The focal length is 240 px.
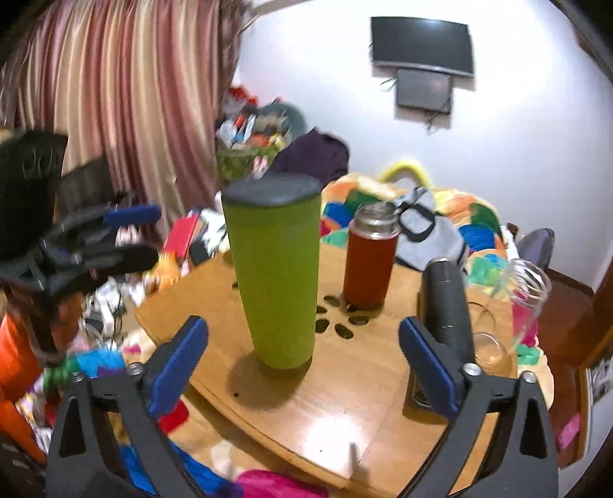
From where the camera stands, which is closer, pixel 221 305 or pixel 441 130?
pixel 221 305

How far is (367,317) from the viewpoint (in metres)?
0.289

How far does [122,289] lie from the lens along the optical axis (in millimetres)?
691

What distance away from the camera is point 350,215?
0.842m

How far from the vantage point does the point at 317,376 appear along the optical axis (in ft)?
0.722

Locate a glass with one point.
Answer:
(490, 344)

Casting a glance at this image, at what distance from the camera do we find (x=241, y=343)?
256mm

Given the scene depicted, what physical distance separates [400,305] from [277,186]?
0.824ft

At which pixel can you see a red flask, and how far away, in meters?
[369,257], 0.261 meters

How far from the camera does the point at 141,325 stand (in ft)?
0.897

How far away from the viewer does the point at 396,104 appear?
136.2 centimetres

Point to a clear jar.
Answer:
(530,290)

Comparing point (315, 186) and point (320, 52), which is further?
point (320, 52)

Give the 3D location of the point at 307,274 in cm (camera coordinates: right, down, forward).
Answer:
(0.5, 1.3, 15.8)

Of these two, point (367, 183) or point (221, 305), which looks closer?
point (221, 305)

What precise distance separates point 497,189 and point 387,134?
96.2 centimetres

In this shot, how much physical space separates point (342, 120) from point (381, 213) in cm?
179.3

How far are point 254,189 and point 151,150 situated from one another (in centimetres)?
182.2

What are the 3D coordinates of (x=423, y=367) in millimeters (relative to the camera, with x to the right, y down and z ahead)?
(50, 46, 79)

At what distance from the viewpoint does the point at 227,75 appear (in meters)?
1.746
